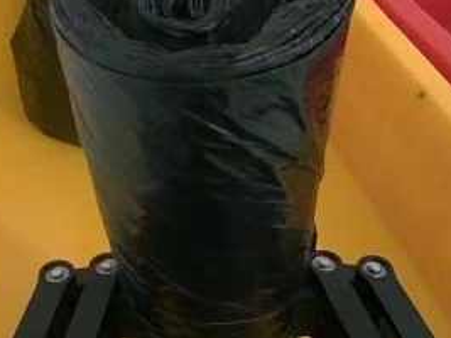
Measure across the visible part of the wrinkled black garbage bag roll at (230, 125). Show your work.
Actual size: about 3.9 cm
Endpoints: (78, 125), (328, 125)
Size in the image = 328 - 78 = 250 px
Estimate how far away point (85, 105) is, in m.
0.10
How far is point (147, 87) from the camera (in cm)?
8.9
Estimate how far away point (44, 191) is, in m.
0.28
